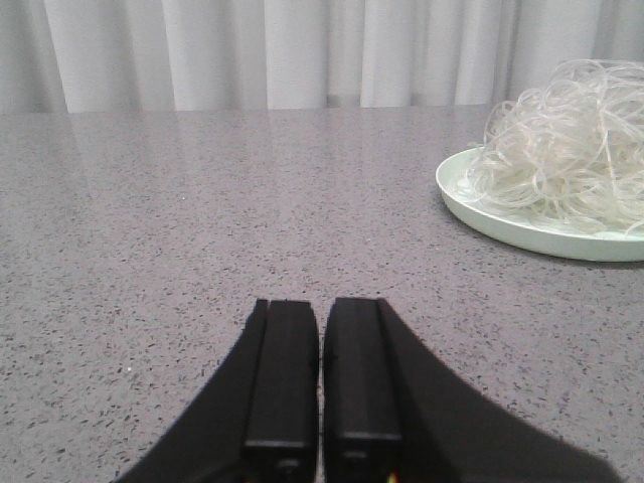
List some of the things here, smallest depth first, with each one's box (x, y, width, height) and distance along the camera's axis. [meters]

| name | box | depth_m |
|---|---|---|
| pale green plate | [436, 148, 208, 114] | 0.288 |
| translucent noodle pile | [466, 60, 178, 175] | 0.315 |

